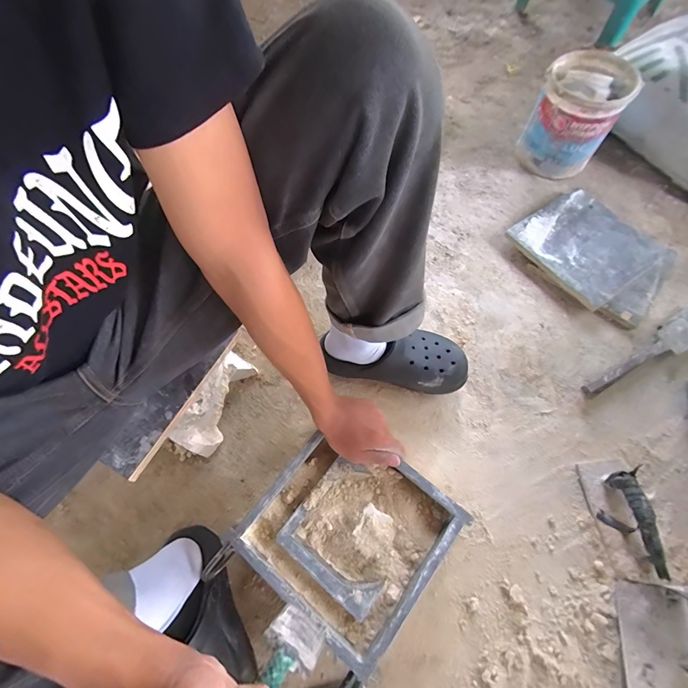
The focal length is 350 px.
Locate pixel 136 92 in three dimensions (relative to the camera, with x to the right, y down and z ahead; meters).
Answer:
(-0.116, -0.141, 0.193)

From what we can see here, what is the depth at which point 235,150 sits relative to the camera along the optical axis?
0.245 meters

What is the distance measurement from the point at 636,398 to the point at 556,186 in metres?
0.585

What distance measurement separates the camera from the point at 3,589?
0.231 meters

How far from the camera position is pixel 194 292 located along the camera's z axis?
34.7cm

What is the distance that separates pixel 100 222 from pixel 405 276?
0.279m

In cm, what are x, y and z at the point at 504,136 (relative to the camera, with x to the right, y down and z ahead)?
(45.0, -58.3, 96.9)

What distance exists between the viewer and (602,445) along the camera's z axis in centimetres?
64.0

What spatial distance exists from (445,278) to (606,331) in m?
0.349

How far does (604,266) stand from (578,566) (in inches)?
23.61

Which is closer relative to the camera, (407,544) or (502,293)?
(407,544)

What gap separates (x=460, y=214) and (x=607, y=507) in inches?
26.55

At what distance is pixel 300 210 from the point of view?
28.7cm

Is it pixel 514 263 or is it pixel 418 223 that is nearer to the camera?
pixel 418 223

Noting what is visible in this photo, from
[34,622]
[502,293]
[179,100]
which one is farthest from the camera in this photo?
[502,293]

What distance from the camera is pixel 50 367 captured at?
32.6 cm

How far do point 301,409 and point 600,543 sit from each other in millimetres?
549

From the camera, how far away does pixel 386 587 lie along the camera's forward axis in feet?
1.441

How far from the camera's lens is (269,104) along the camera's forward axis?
237 mm

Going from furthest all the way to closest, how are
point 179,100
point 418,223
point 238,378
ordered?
point 238,378, point 418,223, point 179,100

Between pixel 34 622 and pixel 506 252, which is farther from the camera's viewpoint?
pixel 506 252

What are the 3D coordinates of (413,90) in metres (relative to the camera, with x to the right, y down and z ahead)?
(0.044, -0.162, 0.221)

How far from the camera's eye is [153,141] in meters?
0.212
